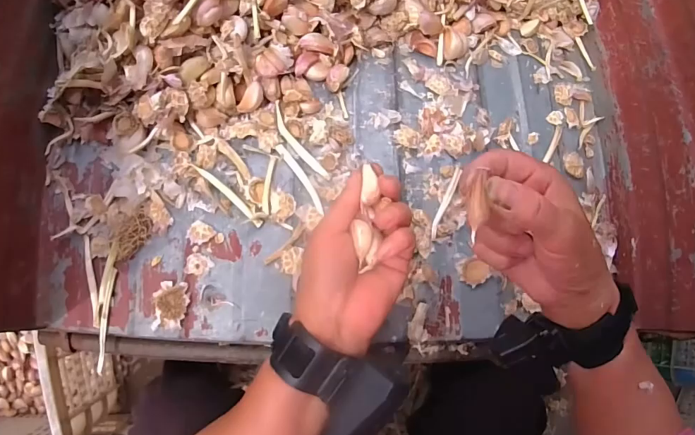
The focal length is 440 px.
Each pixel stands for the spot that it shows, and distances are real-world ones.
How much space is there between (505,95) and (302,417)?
1.245 ft

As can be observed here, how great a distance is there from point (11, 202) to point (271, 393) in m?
0.26

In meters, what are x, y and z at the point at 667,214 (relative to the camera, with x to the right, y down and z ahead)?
(0.312, -0.007, 0.339)

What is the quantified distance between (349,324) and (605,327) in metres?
0.17

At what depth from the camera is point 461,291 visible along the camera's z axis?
0.38m

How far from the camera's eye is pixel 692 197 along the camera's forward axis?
1.004 feet

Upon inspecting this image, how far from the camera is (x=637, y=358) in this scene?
24.1 cm

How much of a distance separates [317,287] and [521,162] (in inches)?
5.82

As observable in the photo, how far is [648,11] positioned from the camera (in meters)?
0.35

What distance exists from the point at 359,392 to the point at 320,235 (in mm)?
103

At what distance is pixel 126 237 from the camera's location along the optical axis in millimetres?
326

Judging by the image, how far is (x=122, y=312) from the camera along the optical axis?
0.33 meters

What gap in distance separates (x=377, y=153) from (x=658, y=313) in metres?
0.32

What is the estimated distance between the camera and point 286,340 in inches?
10.79

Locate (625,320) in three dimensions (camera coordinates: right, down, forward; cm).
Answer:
(18.8, 6.6, 24.3)

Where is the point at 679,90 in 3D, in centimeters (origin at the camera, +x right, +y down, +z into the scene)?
(32.4, -12.9, 31.9)

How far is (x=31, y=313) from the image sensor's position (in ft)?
0.98

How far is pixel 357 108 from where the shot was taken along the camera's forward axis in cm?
40.3
